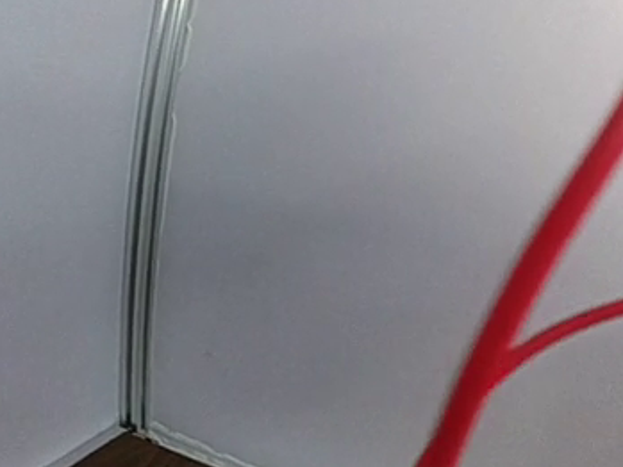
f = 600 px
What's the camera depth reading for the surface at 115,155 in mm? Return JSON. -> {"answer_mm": 668}
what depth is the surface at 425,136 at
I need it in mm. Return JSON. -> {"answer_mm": 596}
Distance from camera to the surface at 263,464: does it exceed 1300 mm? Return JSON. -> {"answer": false}
